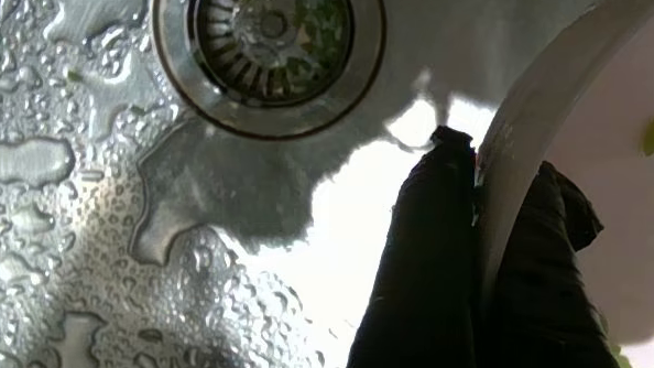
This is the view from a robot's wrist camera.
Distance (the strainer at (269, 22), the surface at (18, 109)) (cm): 14
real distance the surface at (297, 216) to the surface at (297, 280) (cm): 4
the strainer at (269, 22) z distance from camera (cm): 39
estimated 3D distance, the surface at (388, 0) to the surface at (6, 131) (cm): 22
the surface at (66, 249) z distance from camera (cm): 42
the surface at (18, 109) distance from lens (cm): 40
